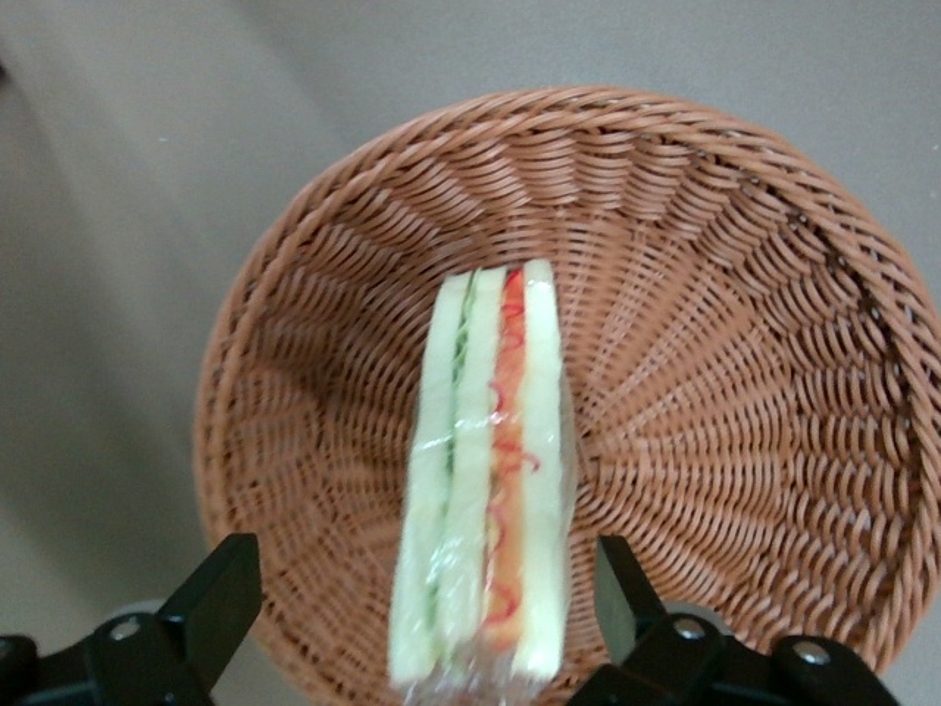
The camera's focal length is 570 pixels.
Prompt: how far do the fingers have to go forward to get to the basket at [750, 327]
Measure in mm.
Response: Along where the gripper points, the separation between its tips and the basket at [750, 327] is 89 millimetres.

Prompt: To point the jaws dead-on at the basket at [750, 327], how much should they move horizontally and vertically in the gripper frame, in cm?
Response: The alignment correction needed for the basket at [750, 327] in the gripper frame is 13.1 centimetres to the right and 5.3 centimetres up.

